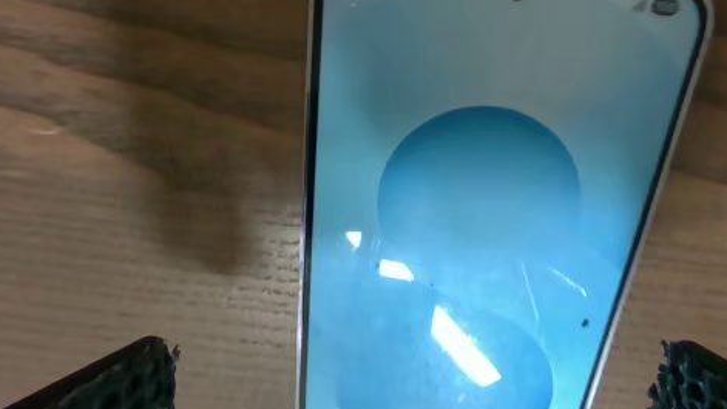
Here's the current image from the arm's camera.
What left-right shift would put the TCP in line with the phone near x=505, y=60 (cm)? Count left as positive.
-1.7
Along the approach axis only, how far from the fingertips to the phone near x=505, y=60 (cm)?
2.1
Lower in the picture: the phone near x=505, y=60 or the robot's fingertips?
the robot's fingertips
